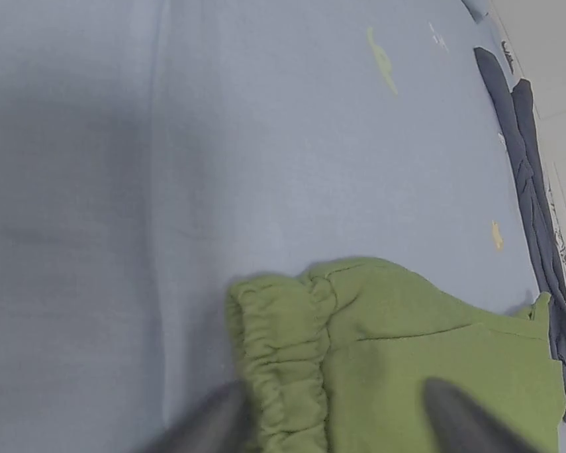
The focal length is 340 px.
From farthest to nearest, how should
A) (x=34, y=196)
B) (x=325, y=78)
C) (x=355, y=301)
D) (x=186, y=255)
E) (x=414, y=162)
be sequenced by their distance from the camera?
(x=414, y=162) → (x=325, y=78) → (x=355, y=301) → (x=186, y=255) → (x=34, y=196)

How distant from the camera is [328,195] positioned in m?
0.141

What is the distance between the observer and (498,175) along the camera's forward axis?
0.372m

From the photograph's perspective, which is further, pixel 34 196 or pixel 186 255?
pixel 186 255

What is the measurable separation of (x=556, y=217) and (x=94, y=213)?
1033mm

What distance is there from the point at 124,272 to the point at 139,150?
34 mm

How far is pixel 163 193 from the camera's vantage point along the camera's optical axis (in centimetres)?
9.4

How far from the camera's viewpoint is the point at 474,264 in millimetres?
242

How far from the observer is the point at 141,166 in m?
0.092

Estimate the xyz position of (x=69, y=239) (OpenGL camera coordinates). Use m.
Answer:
(-0.051, -0.003, -0.076)

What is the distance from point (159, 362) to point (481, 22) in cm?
98.4

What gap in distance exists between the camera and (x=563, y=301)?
450 millimetres

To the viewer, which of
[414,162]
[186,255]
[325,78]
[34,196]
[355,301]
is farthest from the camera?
[414,162]

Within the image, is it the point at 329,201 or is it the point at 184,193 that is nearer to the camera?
the point at 184,193

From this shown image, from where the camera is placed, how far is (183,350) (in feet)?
0.287

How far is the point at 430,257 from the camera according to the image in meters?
0.190

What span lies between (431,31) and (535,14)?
85.9cm

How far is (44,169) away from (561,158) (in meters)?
1.071

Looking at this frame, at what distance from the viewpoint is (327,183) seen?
14.3 centimetres

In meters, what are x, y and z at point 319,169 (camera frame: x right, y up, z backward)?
(0.015, 0.024, -0.141)

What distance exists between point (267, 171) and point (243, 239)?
0.091 ft

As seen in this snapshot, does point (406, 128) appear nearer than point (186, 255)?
No

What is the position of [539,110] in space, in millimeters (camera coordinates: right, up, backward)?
(732, 336, -785)
